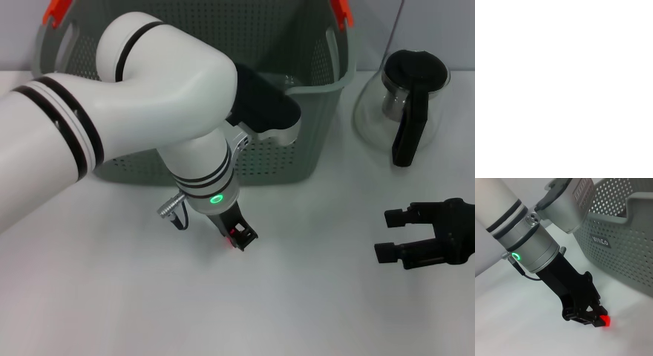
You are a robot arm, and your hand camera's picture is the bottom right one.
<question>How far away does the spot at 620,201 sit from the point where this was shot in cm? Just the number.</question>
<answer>58.5</answer>
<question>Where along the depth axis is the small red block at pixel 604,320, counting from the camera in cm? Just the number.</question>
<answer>37.1</answer>
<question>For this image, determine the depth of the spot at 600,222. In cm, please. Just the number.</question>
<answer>34.7</answer>
